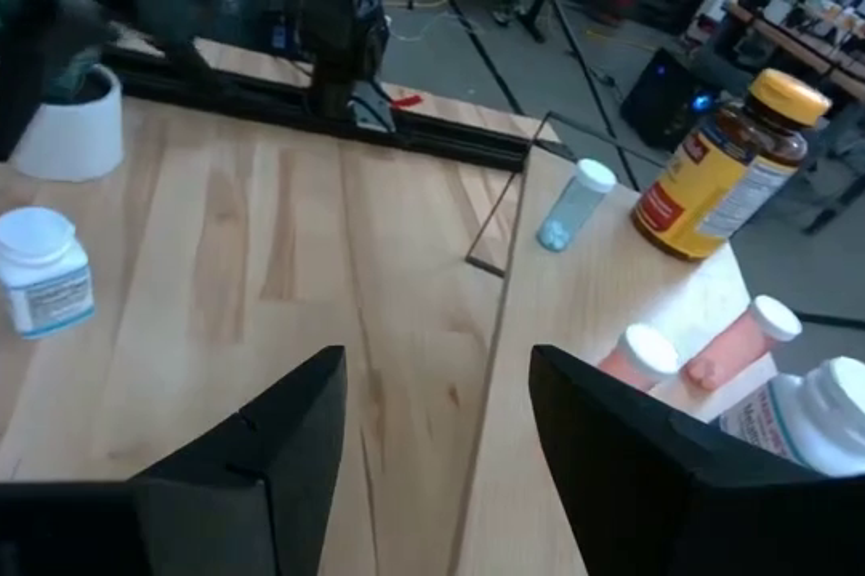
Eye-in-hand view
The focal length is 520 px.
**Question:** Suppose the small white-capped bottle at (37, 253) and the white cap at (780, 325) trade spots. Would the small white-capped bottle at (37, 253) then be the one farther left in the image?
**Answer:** No.

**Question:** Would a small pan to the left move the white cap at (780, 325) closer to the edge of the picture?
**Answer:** Yes.

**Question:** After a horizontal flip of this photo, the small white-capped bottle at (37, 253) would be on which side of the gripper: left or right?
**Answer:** Right.

